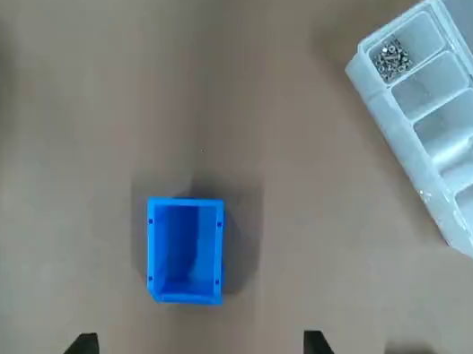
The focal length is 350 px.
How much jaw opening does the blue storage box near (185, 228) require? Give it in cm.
11.3 centimeters.
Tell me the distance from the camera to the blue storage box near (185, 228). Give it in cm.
59.1 centimeters.
